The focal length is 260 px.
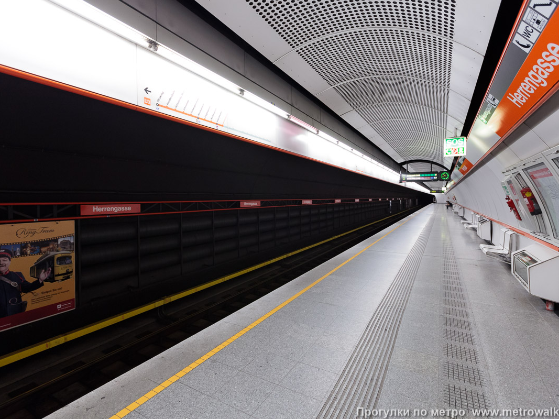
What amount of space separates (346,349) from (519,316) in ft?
8.59

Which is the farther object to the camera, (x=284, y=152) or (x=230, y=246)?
(x=230, y=246)

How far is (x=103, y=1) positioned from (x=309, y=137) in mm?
4539

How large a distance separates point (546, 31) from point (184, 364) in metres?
4.15

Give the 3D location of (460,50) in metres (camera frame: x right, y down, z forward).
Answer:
(2.48, -2.17, 3.47)

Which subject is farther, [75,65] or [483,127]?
[483,127]

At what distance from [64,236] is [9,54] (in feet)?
7.82

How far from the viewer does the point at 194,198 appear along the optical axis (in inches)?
205

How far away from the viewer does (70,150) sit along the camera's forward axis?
2867mm

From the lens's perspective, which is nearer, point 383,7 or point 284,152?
point 383,7

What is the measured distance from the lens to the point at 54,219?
3.34m

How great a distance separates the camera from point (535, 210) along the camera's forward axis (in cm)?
416

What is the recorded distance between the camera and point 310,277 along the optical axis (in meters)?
5.45

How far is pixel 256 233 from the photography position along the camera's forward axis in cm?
744

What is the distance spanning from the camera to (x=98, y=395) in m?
2.25

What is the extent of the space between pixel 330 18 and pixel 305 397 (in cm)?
411

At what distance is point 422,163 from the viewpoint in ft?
69.5

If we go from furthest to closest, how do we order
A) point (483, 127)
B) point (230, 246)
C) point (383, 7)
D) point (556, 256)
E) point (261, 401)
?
point (230, 246) > point (483, 127) > point (556, 256) > point (383, 7) > point (261, 401)

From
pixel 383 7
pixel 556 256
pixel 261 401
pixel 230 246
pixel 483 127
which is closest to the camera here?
pixel 261 401

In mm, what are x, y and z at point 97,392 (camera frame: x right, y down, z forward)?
(-1597, 1614, 2288)

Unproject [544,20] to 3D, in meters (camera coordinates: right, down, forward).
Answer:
(1.87, -1.33, 1.78)

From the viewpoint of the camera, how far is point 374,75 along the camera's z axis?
15.8 ft

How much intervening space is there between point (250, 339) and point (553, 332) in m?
3.60
